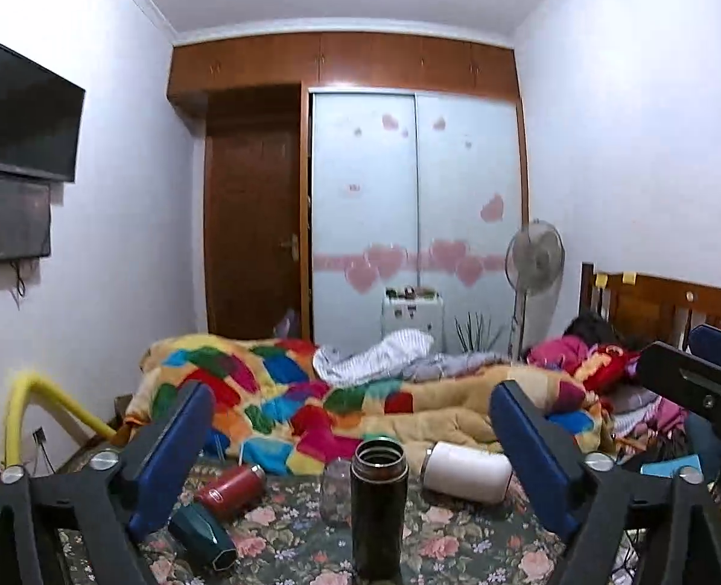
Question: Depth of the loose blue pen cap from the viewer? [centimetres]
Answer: not in view

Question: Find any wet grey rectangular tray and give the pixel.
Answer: wet grey rectangular tray not visible

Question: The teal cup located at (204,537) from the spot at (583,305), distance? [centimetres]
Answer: about 191 centimetres

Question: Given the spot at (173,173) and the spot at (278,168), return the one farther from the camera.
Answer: the spot at (278,168)

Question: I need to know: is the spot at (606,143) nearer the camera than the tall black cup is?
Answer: no

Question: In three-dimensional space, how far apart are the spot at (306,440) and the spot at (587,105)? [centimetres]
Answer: about 205 centimetres

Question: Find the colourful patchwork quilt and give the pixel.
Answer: (291,384)

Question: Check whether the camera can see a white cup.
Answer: yes

